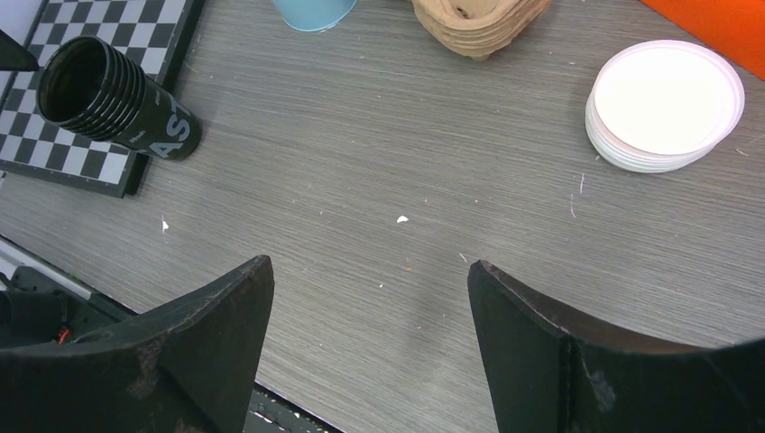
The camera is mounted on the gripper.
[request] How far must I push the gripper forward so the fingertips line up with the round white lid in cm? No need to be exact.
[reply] 17
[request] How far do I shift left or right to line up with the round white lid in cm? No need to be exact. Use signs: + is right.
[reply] 21
